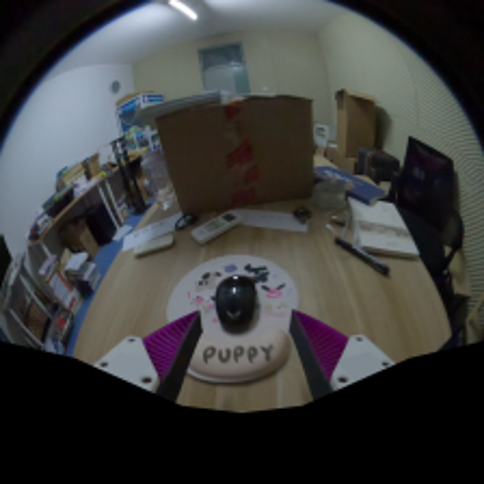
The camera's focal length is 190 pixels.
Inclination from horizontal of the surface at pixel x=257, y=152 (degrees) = 90°
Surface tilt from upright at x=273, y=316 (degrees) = 89°
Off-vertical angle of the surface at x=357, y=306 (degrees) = 90°
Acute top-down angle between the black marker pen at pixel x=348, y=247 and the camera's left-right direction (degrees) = 55°
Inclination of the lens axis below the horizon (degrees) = 39°
